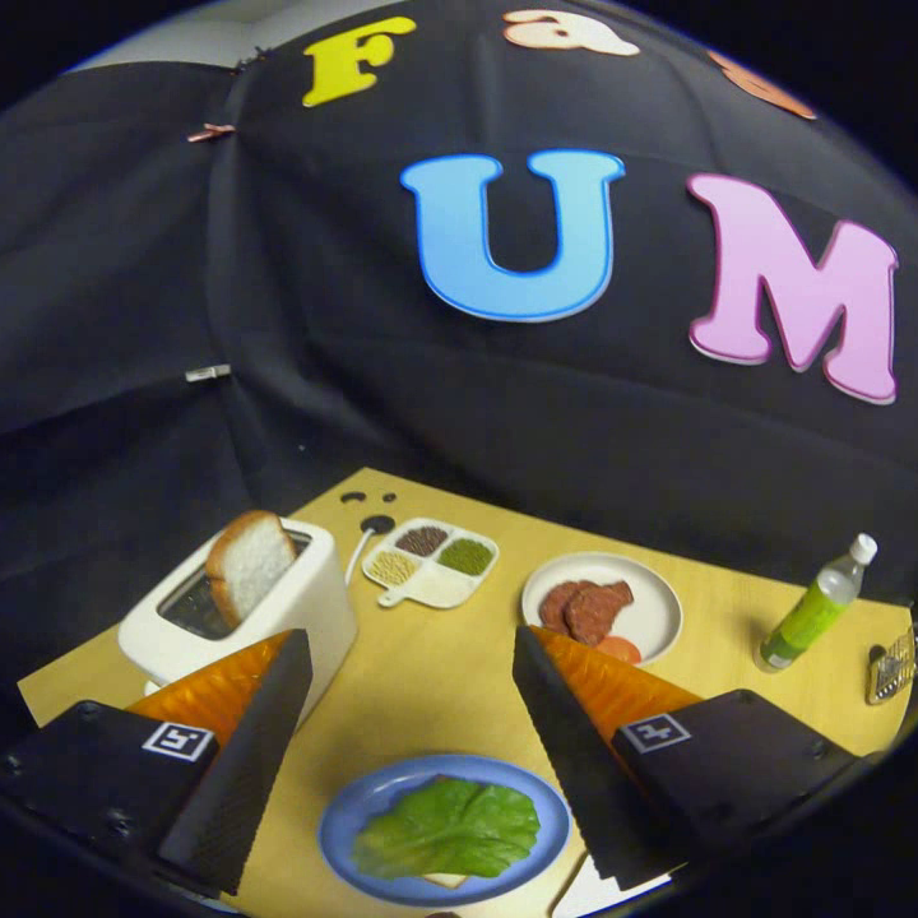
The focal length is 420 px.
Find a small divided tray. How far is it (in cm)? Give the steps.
Position in the image: (430, 562)
Endpoints: (364, 562), (495, 562)
Apparent size = 495 - 364 = 131 px
Physical size: about 17.6 cm
Depth = focal length * physical size / apparent size = 420 * 17.6 / 131 = 56.4 cm
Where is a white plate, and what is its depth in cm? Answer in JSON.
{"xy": [650, 620], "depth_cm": 41.8}
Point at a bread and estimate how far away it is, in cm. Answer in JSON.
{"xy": [254, 552], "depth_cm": 31.7}
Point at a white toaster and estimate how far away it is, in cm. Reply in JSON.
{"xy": [168, 635], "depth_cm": 25.7}
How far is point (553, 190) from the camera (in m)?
0.424
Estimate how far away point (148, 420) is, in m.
0.765
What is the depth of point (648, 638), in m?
0.394
